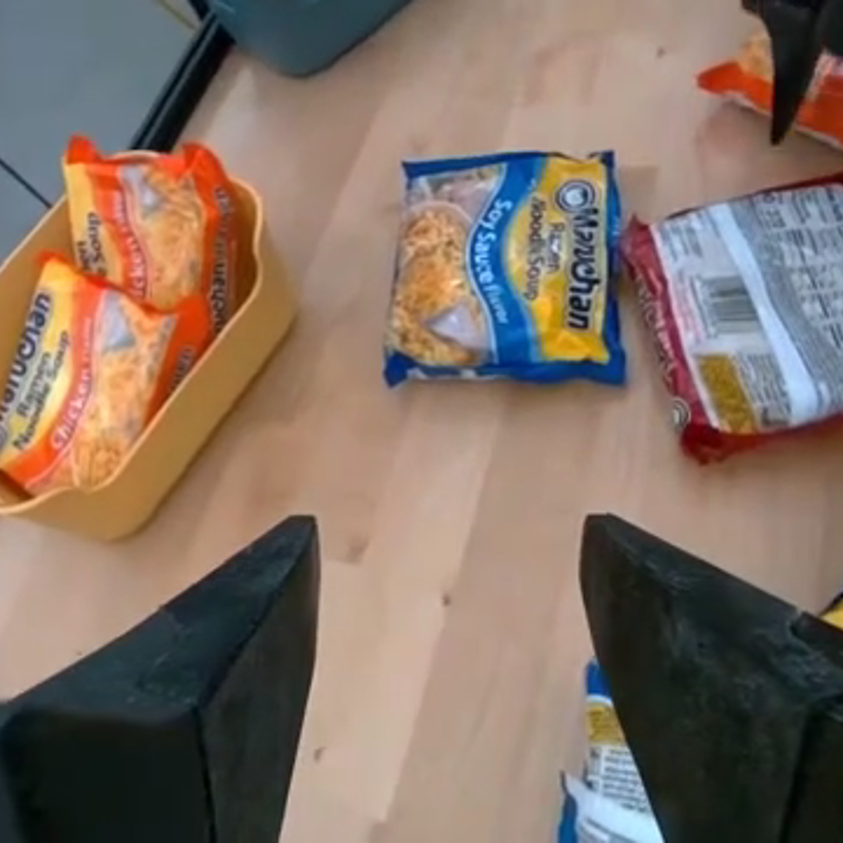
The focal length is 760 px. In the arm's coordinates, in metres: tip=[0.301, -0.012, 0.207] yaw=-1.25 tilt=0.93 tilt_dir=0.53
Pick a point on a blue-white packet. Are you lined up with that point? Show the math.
Blue-white packet: at (598, 785)
Spot straight below the gripper: (573, 765)
Gap right in the picture ≈ 0.010 m
Gap up in the picture ≈ -0.012 m
Picture right, in the arm's axes = (cos(yaw), sin(yaw)) = (cos(-1.25), sin(-1.25)) = (0.315, -0.949)
Picture up, in the arm's axes = (-sin(yaw), cos(yaw)) = (0.949, 0.315)
Move = gap right × picture right + gap up × picture up = 0.010 × (0.315, -0.949) + (-0.012) × (0.949, 0.315) = (-0.008, -0.013) m
New position = tip + move = (0.301, -0.012) + (-0.008, -0.013) = (0.293, -0.025) m
Length of the move = √((-0.008)² + (-0.013)²) = 0.015 m
Lined up (within 0.02 m)? 0.015 < 0.02, so yes
